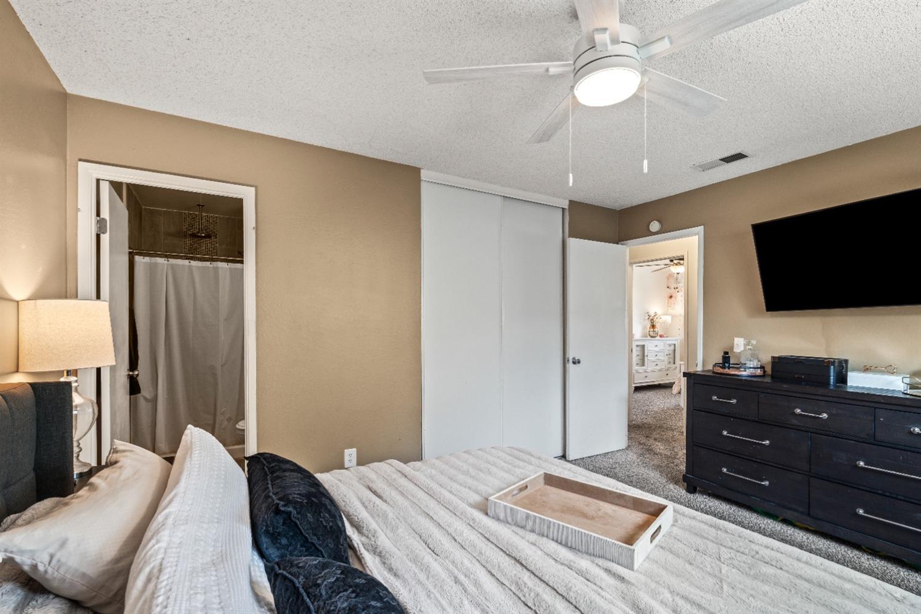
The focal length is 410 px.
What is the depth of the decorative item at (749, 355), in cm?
308.0
